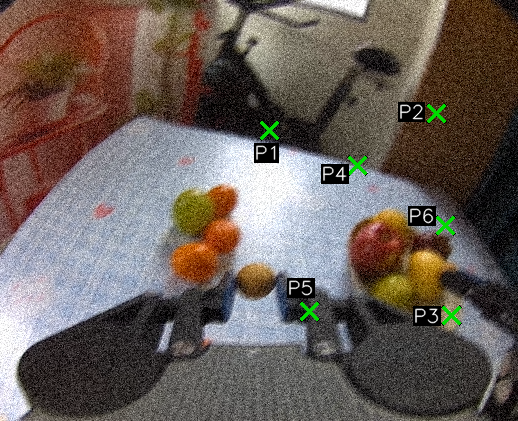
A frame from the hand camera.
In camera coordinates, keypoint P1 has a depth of 109.5cm.
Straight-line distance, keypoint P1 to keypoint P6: 87.9cm.
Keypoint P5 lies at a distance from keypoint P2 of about 71.8cm.
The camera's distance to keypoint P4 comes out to 126.7cm.
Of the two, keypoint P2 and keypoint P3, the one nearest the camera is keypoint P3.
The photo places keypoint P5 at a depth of 8.2cm.
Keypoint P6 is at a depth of 42.4cm.
